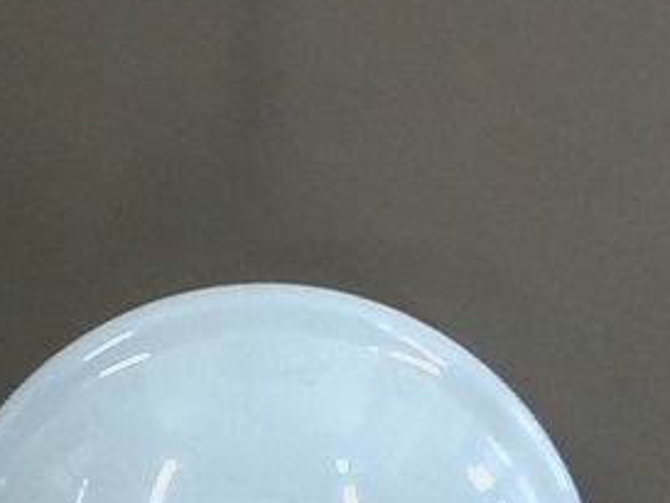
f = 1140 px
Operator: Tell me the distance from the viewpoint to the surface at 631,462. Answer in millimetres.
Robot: Somewhere near 197mm.
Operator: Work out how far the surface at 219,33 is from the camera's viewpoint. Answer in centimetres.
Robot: Roughly 18.8cm from the viewpoint.
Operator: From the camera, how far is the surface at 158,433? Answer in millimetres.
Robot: Close to 177mm.
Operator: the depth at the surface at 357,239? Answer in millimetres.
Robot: Roughly 192mm from the viewpoint.
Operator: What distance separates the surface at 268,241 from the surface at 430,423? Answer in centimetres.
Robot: Approximately 4.0cm.
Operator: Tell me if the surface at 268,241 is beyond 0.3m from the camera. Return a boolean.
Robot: false
